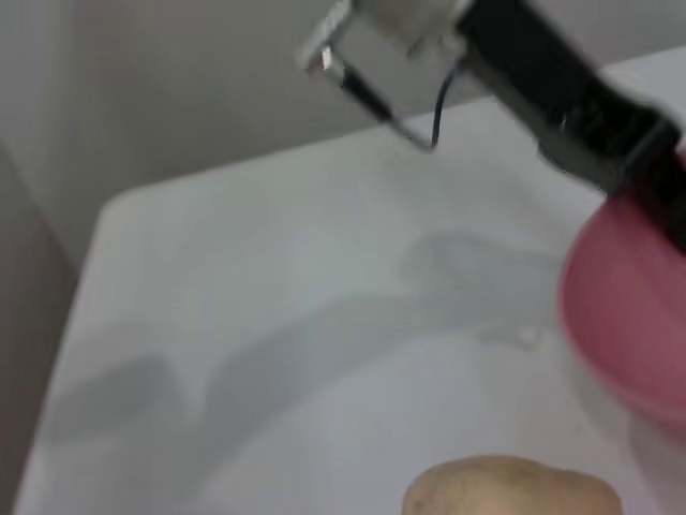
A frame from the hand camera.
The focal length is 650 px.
Comparing pixel x=205, y=230 with pixel x=444, y=233, the nearer to the camera is pixel x=444, y=233.
Looking through the camera, pixel x=279, y=271 is about forty-five centimetres away.
In camera coordinates, pixel x=407, y=229 has a depth of forty-seven centimetres.
